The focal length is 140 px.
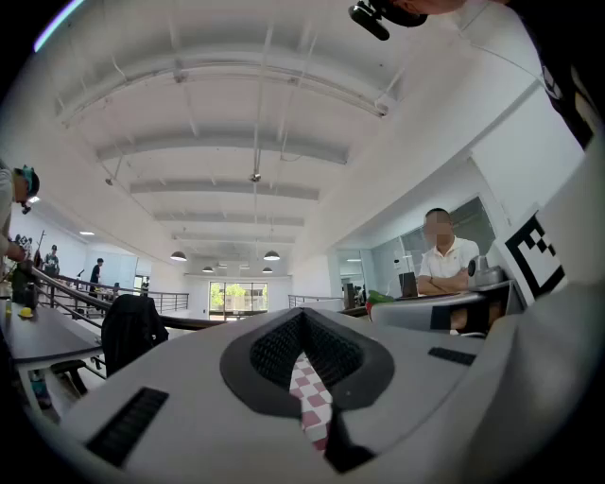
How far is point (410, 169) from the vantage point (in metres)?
1.564

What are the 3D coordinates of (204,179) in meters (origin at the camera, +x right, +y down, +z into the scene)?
(-2.749, -1.720, 3.372)

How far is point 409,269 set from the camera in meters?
3.572

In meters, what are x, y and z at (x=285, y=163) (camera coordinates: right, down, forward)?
(-0.404, -1.874, 3.200)

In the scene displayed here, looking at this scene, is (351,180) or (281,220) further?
(281,220)

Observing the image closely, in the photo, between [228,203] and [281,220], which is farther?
[281,220]

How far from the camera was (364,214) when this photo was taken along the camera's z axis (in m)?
2.542

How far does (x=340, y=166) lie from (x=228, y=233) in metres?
5.469

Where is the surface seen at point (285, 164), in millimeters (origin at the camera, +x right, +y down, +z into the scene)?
(-410, -1856, 3260)

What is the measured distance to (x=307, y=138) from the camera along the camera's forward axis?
8.363ft

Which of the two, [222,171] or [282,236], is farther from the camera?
[282,236]

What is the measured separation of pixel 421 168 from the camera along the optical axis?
1.411 meters

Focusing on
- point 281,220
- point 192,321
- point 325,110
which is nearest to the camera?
point 192,321

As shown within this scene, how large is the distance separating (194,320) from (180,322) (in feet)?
0.374

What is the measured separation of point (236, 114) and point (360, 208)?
2.915 meters

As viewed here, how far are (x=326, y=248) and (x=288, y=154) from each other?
2586 mm

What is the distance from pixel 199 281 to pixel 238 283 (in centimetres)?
232.9

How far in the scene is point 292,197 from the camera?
414.7 centimetres

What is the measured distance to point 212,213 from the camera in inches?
190.90

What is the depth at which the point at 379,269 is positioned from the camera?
4.679 metres

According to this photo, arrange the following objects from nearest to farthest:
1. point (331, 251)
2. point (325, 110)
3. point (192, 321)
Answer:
point (192, 321) < point (325, 110) < point (331, 251)

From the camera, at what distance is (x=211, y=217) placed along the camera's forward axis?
4.861 metres

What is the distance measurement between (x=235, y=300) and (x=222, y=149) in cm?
734.9
